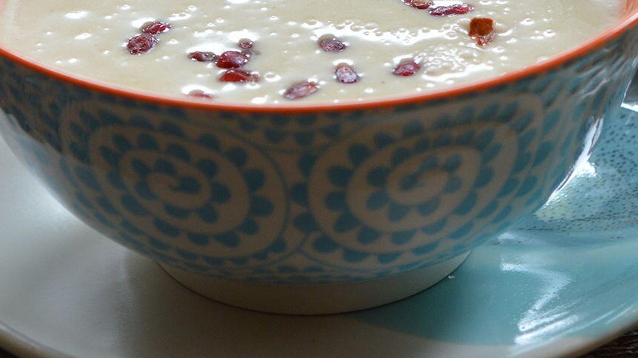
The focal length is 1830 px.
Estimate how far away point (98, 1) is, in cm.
41.0
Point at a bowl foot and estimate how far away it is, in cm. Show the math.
Location: (315, 291)
Opposite edges: (172, 277), (466, 256)
Size in pixels = sqrt((466 - 172)^2 + (277 - 256)^2) = 295 px
Real size ≈ 5.8 cm
Depth = focal length * real size / size in pixels = 1830 * 5.8 / 295 = 36.0 cm
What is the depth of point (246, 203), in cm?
33.1
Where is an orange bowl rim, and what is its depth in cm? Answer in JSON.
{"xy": [311, 107], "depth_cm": 31.5}
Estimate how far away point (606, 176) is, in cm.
40.5
